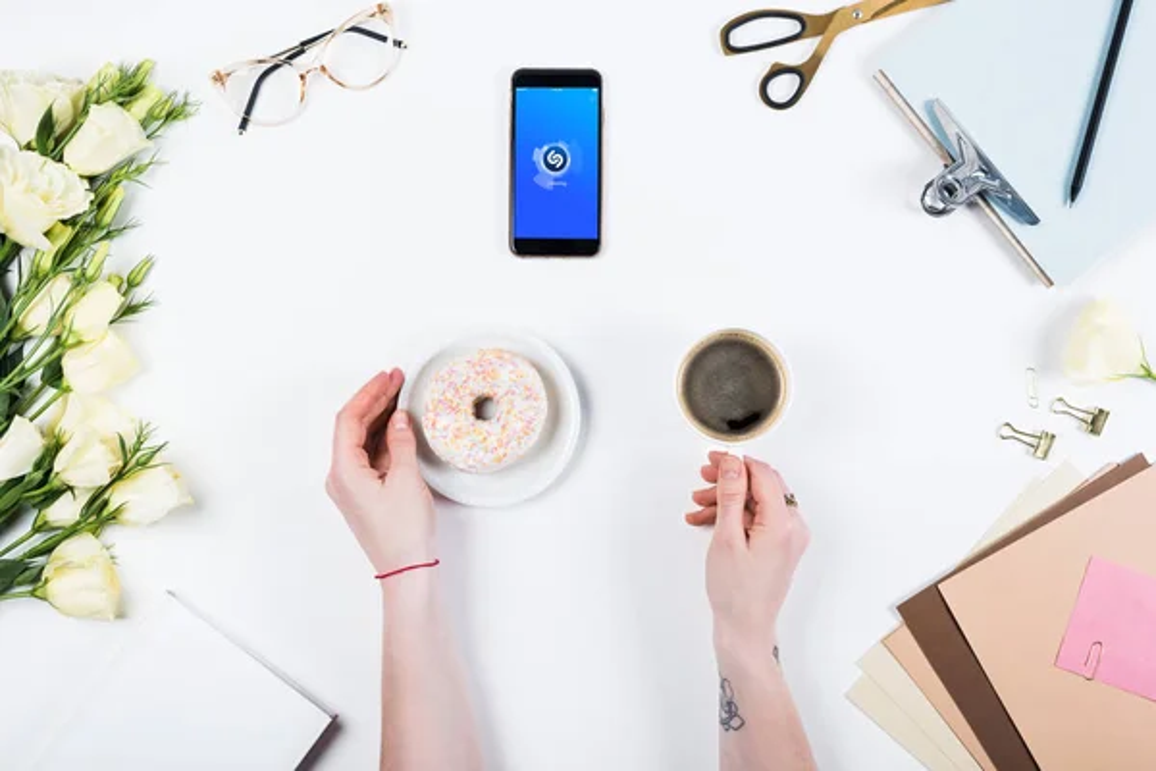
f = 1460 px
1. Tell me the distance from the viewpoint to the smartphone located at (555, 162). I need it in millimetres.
1082
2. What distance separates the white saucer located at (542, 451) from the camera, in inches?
42.4
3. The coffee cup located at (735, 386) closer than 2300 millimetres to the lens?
yes
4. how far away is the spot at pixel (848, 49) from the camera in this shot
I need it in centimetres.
108.3
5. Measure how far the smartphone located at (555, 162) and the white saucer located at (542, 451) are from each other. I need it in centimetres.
21.4
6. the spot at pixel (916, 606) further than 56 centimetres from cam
yes
